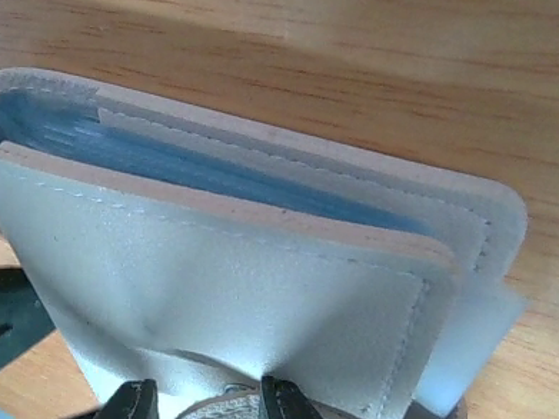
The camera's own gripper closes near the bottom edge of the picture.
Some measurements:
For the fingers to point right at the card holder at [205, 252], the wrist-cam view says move up.
